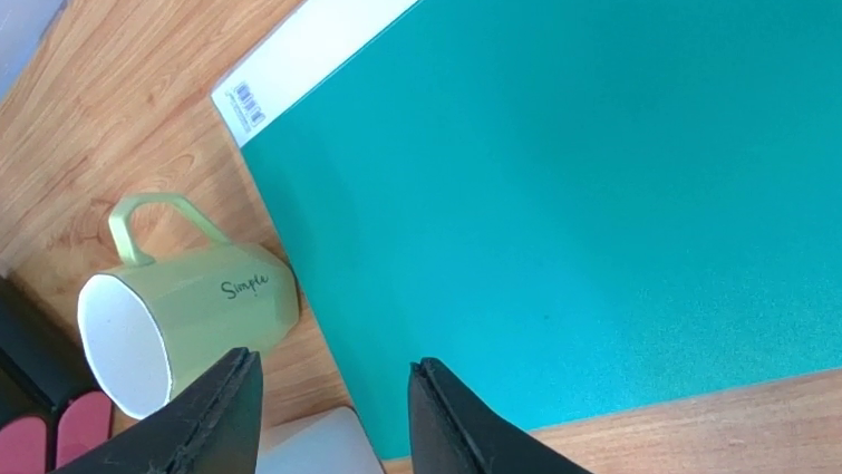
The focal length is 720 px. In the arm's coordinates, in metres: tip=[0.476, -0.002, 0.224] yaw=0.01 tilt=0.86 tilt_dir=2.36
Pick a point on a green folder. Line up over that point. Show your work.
Green folder: pixel (669, 145)
Going straight down, the gripper lands at: (627, 211)
Gap right in the image ≈ 0.013 m
Gap up in the image ≈ 0.027 m
Image right, in the arm's axes = (cos(yaw), sin(yaw)) = (cos(0.01), sin(0.01)) = (1.000, 0.010)
Image up, in the arm's axes = (-sin(yaw), cos(yaw)) = (-0.010, 1.000)
Move = gap right · image right + gap up · image up = 0.013 · (1.000, 0.010) + 0.027 · (-0.010, 1.000) = (0.013, 0.027) m
Target = tip + move = (0.476, -0.002) + (0.013, 0.027) = (0.489, 0.025) m
Distance to move = √(0.013² + 0.027²) = 0.030 m
Lined up before moving (within 0.02 m)? 0.030 ≥ 0.02, so no
